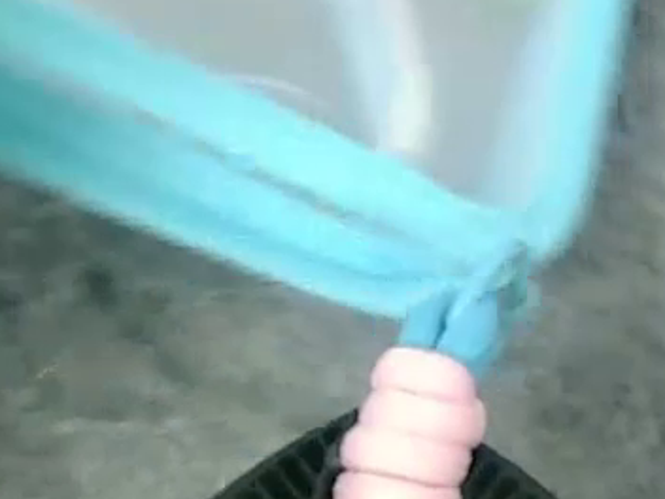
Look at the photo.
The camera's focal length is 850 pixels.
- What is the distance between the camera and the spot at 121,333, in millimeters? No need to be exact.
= 210
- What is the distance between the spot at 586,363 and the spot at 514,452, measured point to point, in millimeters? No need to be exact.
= 29
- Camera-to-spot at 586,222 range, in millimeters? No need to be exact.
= 217
